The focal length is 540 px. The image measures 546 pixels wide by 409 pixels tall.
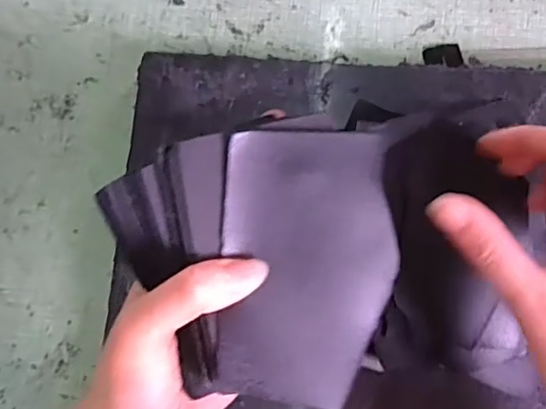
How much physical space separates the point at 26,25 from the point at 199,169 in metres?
0.28

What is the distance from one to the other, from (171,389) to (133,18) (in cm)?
28.2

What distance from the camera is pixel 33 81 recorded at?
0.43 m

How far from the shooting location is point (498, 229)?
0.22 meters

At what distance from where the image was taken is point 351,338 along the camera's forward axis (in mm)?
247

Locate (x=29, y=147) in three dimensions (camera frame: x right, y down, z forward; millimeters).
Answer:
(-174, -45, 421)

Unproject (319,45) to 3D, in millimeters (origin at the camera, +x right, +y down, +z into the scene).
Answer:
(35, -120, 389)

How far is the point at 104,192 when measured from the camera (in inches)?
9.72

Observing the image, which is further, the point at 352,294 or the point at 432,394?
the point at 432,394

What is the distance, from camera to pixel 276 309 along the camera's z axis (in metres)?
0.24

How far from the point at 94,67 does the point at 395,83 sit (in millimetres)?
226

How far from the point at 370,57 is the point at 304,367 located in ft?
0.76

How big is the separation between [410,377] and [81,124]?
291 mm

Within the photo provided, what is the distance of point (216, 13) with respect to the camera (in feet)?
1.33

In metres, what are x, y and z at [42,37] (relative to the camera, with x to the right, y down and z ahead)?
(-0.173, -0.130, 0.427)

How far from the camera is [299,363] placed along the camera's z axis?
242 millimetres

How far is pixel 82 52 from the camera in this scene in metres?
0.42

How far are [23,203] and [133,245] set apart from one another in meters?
0.21

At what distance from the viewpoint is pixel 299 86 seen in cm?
36.5
